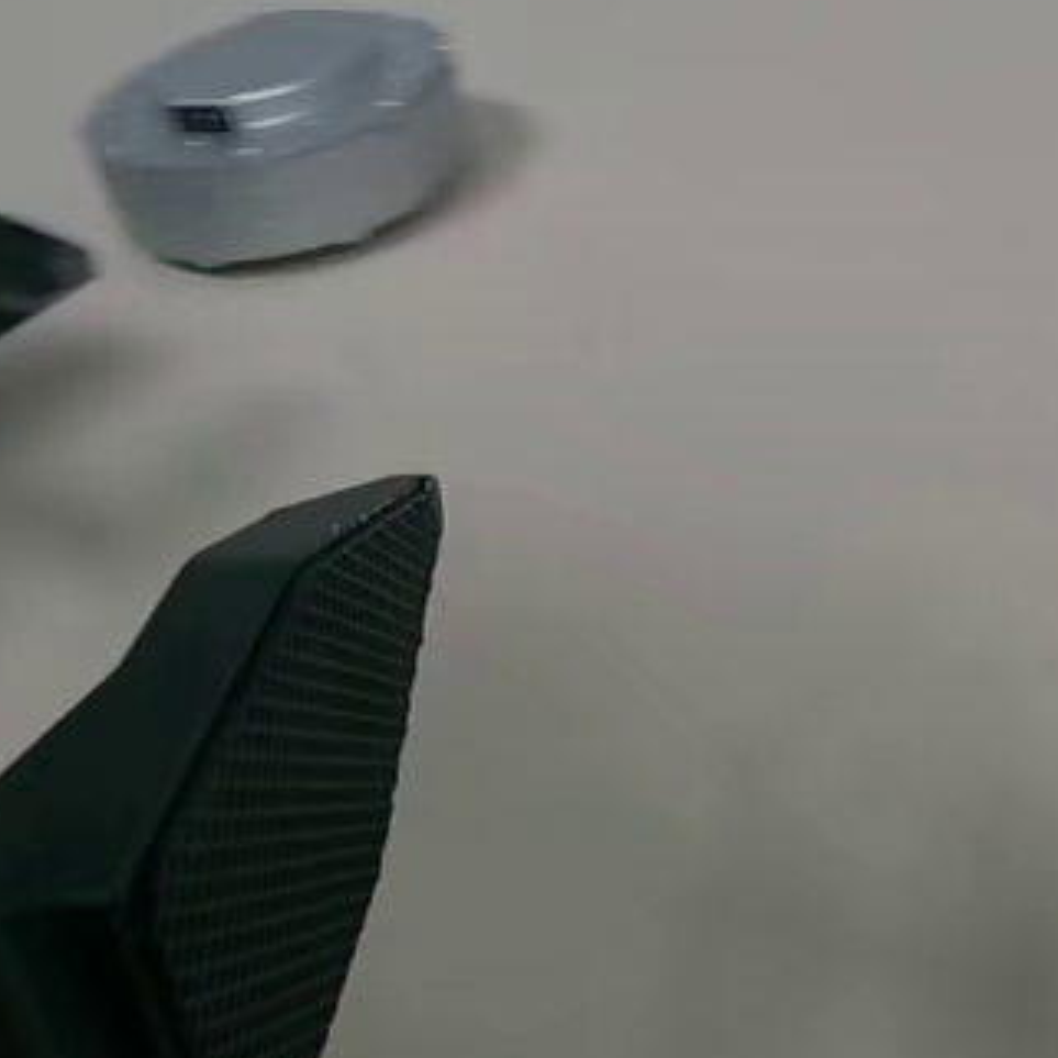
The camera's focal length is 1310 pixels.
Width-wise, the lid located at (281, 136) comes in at 3.4 inches.
